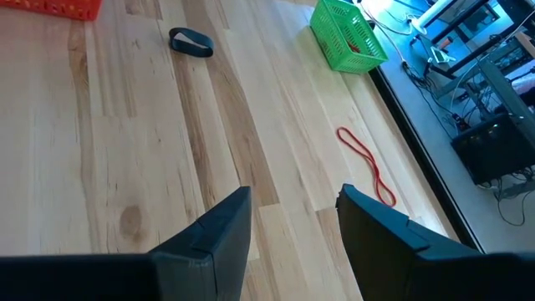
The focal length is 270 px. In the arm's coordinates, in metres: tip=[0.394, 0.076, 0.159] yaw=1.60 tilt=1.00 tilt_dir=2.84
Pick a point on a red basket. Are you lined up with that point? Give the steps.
Red basket: pixel (84, 13)
Going straight down, the gripper lands at: (198, 264)
Offset right in the image ≈ -0.162 m
Offset up in the image ≈ 0.237 m
Image right, in the arm's axes = (cos(yaw), sin(yaw)) = (cos(1.60), sin(1.60)) = (-0.029, 1.000)
Image up, in the arm's axes = (-sin(yaw), cos(yaw)) = (-1.000, -0.029)
Move = offset right · image right + offset up · image up = -0.162 · (-0.029, 1.000) + 0.237 · (-1.000, -0.029) = (-0.232, -0.169) m
New position = tip + move = (0.394, 0.076) + (-0.232, -0.169) = (0.162, -0.093) m
Length of the move = √((-0.232)² + (-0.169)²) = 0.287 m
Lined up (within 0.02 m)? 0.287 ≥ 0.02, so no
